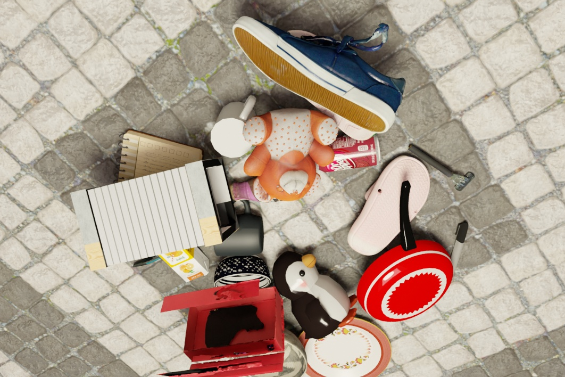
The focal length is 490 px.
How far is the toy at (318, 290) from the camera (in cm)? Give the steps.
Opposite edges: (284, 251), (332, 332)
Real span across the view ~ 19.9 cm
Span in the image = sqrt((332 - 284)**2 + (332 - 251)**2) = 94 px
Depth = focal length * real span / span in the image = 490 * 19.9 / 94 = 103.7 cm
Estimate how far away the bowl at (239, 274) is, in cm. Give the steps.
Opposite edges: (213, 277), (272, 278)
Real span across the view ~ 12.6 cm
Span in the image = sqrt((272 - 213)**2 + (278 - 277)**2) = 59 px
Depth = focal length * real span / span in the image = 490 * 12.6 / 59 = 104.6 cm
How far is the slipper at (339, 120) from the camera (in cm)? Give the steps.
Opposite edges: (287, 31), (360, 140)
Real span across the view ~ 22.9 cm
Span in the image = sqrt((360 - 287)**2 + (140 - 31)**2) = 131 px
Depth = focal length * real span / span in the image = 490 * 22.9 / 131 = 85.7 cm
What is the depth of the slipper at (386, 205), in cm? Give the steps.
Opposite edges: (422, 163), (354, 251)
Real span across the view ~ 21.9 cm
Span in the image = sqrt((422 - 354)**2 + (251 - 163)**2) = 111 px
Depth = focal length * real span / span in the image = 490 * 21.9 / 111 = 96.7 cm
